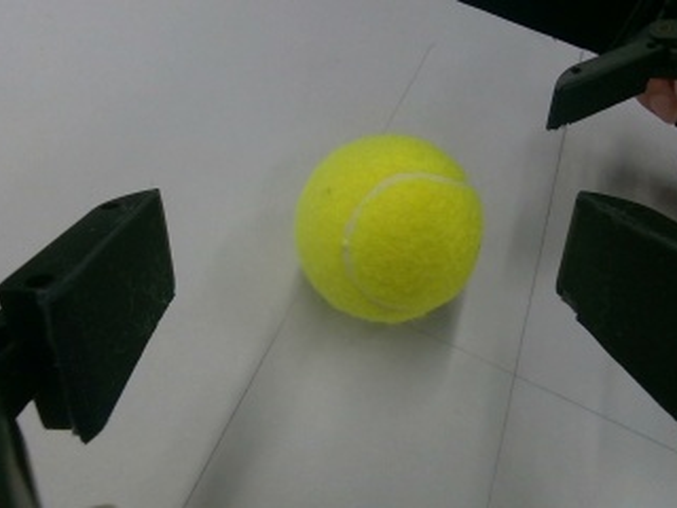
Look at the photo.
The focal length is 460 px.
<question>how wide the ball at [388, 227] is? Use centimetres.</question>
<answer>6.1</answer>
